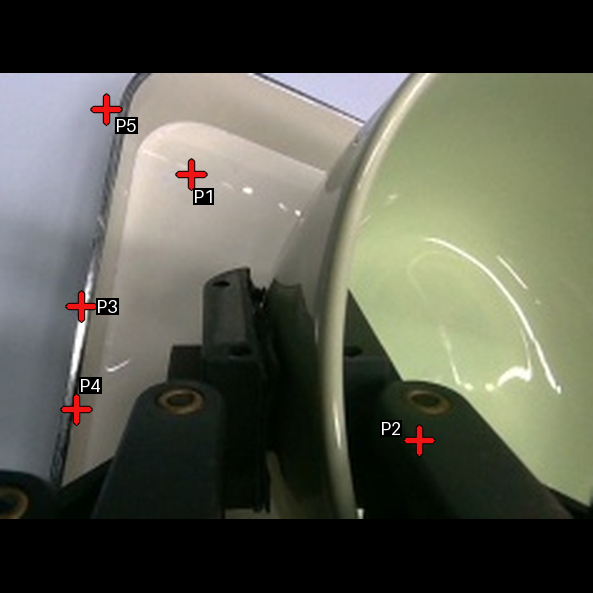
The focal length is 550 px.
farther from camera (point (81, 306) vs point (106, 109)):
Point (106, 109)
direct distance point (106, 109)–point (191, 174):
2.8 cm
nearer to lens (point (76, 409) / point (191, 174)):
Point (76, 409)
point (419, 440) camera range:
6.5 cm
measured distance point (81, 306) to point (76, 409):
2.1 cm
